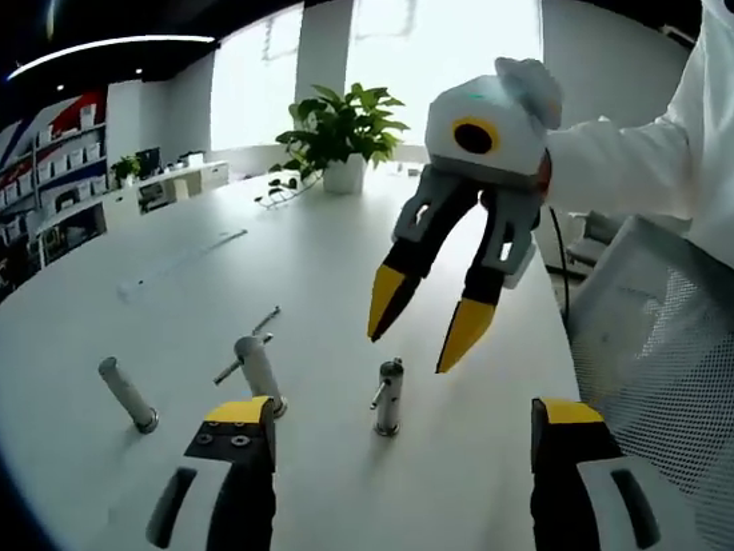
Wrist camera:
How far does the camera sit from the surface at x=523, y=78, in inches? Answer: The depth is 4.5 inches.
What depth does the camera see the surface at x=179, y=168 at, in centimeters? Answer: Looks like 283.3 centimeters.
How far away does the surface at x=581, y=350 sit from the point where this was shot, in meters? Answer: Maybe 0.251 meters.
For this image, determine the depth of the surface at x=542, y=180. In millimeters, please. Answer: 165 millimeters.
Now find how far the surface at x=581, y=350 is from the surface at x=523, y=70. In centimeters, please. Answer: About 29.6 centimeters.
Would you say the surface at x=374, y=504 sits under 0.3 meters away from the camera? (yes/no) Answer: Yes.
